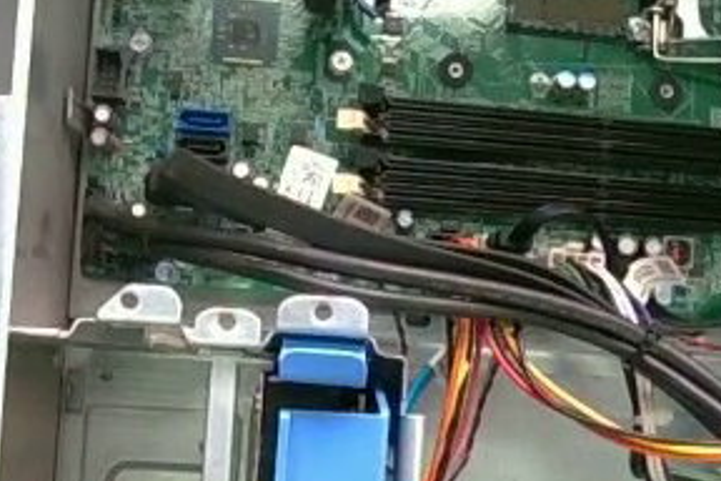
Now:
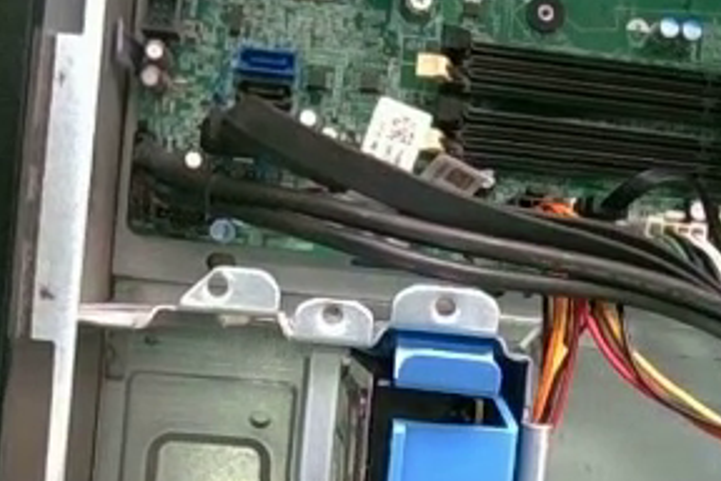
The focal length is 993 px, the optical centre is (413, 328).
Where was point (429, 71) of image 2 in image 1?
[348, 124]
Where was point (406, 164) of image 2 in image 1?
[316, 203]
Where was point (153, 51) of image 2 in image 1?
[101, 114]
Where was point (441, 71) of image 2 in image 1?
[359, 124]
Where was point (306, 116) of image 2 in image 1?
[240, 168]
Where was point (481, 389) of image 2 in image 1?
[352, 380]
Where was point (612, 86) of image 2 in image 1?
[516, 133]
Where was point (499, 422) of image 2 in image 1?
[375, 410]
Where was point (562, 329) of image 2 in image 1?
[464, 347]
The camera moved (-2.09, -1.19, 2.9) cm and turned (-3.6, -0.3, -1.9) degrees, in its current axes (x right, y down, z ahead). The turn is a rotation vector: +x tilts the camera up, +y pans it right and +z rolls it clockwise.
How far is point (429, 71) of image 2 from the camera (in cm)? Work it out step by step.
In image 1: (348, 124)
Lens distortion: small
Corrected for the turn = (348, 124) rotated by (3.6, 0.3, 1.9) degrees = (360, 56)
Shift in x = 360 - 429 = -69 px
Pixels from centre = 360 - 413 = -53 px
Depth = (focal length · move right - pixels from centre · move ahead) / shift = (993 · (-2.09) - (-53) · 2.9) / (-69) = (-2075.37 - (-153.7)) / (-69) = -1921.67 / (-69) = 27.9 cm
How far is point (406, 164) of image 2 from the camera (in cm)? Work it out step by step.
In image 1: (316, 203)
Lens distortion: small
Corrected for the turn = (316, 203) rotated by (3.6, 0.3, 1.9) degrees = (326, 136)
Shift in x = 326 - 406 = -80 px
Pixels from centre = 326 - 413 = -87 px
Depth = (focal length · move right - pixels from centre · move ahead) / shift = (993 · (-2.09) - (-87) · 2.9) / (-80) = (-2075.37 - (-252.3)) / (-80) = -1823.07 / (-80) = 22.8 cm
